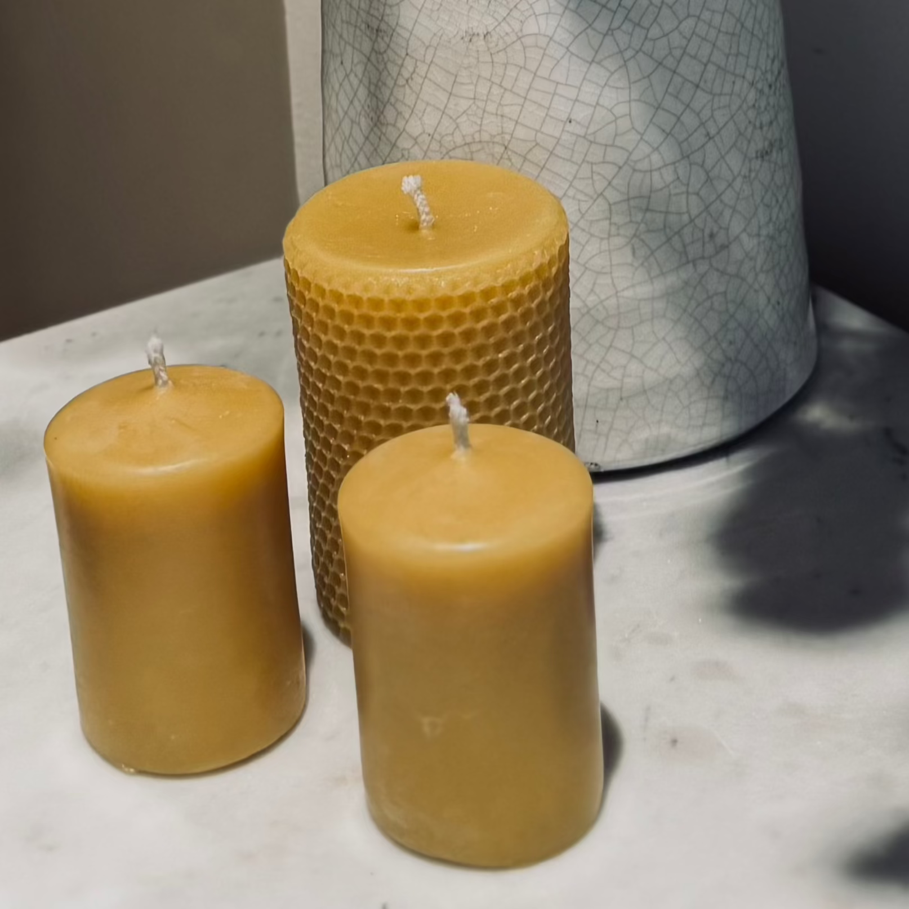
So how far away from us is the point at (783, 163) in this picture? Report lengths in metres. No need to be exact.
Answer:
Roughly 0.58 metres from the viewpoint.
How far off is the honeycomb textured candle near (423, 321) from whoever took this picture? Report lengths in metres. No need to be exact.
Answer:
Maybe 0.49 metres.
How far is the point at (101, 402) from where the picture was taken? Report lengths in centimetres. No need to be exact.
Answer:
49 centimetres from the camera.
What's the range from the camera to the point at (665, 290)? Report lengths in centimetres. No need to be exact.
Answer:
57 centimetres from the camera.
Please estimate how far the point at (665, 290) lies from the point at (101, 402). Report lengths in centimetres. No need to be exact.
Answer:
roughly 16 centimetres
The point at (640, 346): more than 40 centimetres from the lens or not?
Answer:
yes
